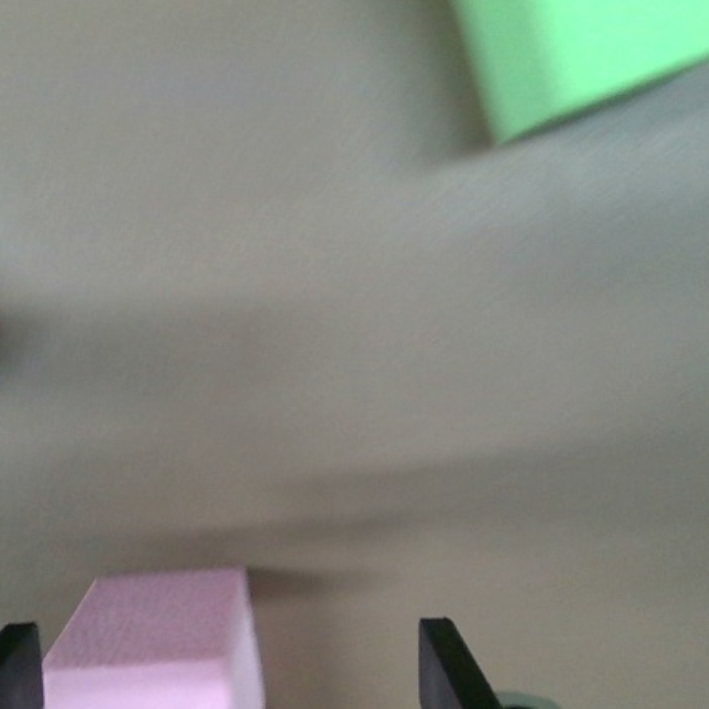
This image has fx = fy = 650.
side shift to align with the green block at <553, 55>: Right by 7.9 cm
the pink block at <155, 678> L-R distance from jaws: Left by 2.4 cm
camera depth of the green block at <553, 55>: 15.5 cm
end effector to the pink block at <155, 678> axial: 2.0 cm
